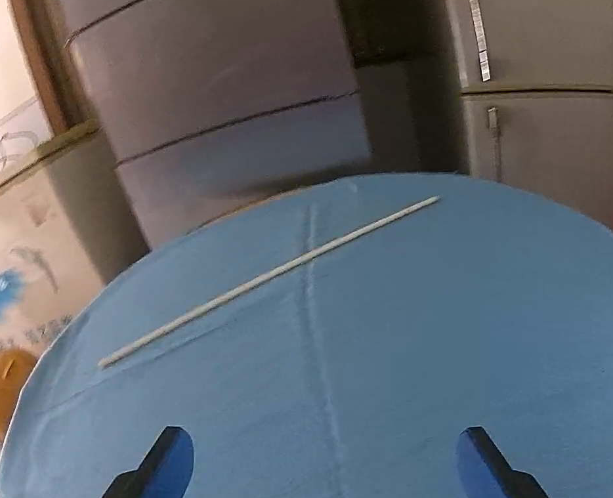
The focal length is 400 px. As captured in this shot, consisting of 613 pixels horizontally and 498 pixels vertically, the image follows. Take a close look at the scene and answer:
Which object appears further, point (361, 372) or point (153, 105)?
point (153, 105)

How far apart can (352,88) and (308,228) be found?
1.080ft

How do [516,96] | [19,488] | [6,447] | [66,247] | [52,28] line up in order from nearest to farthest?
[19,488]
[6,447]
[516,96]
[66,247]
[52,28]

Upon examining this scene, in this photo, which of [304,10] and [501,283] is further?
[304,10]

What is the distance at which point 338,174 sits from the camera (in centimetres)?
84.9

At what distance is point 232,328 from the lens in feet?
1.485

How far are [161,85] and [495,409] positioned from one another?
79.2 centimetres

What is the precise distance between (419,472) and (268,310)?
0.268 meters

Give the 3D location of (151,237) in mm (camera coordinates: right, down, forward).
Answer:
(-365, -36, 907)

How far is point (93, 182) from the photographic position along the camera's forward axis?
3.397 ft

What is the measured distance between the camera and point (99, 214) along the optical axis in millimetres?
1039

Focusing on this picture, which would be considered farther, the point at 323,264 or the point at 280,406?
the point at 323,264

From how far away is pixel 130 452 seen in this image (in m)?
0.322

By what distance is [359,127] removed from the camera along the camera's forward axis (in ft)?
2.621

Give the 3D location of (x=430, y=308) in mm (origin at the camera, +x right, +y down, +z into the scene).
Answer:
(128, 59, 401)

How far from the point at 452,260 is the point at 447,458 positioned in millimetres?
269

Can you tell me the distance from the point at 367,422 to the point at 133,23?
0.812 m

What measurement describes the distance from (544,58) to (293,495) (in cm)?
94.4

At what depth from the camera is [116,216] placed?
1.107 meters

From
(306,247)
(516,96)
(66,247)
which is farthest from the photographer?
(66,247)

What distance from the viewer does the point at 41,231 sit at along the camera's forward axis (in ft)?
3.062

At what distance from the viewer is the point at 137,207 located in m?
0.868

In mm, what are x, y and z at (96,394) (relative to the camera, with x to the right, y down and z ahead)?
(-252, 161, 409)
